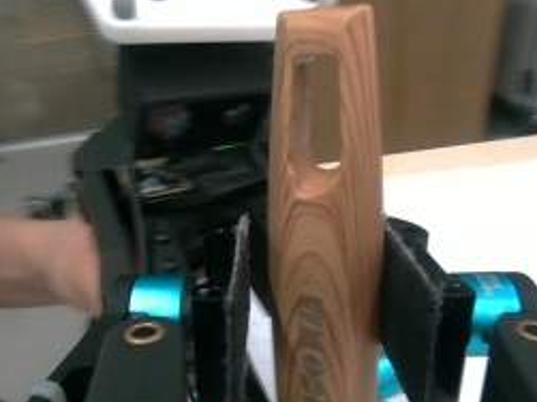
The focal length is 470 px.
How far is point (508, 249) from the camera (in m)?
0.401
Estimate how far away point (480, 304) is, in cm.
7.5
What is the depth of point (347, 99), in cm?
7.3
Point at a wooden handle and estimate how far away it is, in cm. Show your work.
Position in the image: (324, 202)
Edge pixels: (270, 251), (381, 251)
Apparent size = 381 - 270 = 111 px
Real size ≈ 2.0 cm
Depth = focal length * real size / apparent size = 470 * 2.0 / 111 = 8.5 cm
